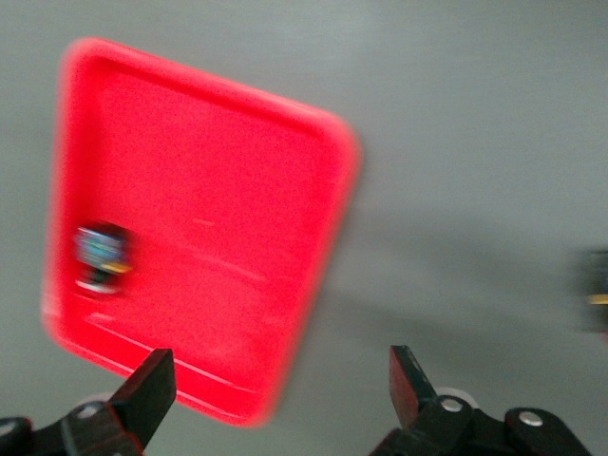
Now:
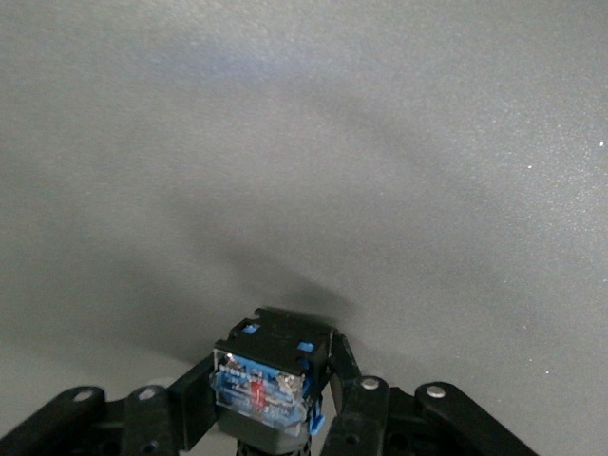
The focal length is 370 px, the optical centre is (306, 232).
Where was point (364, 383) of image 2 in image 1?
on the gripper
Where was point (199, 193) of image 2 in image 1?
[582, 221]
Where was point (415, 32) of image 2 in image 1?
out of view
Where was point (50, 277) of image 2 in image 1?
[496, 277]
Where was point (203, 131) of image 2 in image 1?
[585, 192]
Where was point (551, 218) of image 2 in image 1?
out of view
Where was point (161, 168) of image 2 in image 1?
[561, 213]
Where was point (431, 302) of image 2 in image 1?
out of view
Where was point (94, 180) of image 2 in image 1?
[525, 225]
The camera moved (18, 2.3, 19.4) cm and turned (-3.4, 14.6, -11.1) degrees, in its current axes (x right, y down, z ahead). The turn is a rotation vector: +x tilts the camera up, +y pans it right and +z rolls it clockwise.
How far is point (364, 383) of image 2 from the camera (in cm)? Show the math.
Match in image 1: it moves with the camera, so can't triangulate
Depth ≈ 11.5 cm
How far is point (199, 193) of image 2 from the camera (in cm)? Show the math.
Match in image 1: (582, 221)
Lens distortion: small
Without the rotation = (582, 221) rotated by (3.4, -14.6, 11.1) degrees = (456, 240)
Parallax in x = 456 - 199 = 257 px
Pixels from centre = 456 - 306 = 150 px
Depth = (focal length * move right - pixels from centre * move ahead) / parallax = (370 * 18 - 150 * 19.4) / 257 = (6660 - 2910) / 257 = 3750 / 257 = 14.6 cm
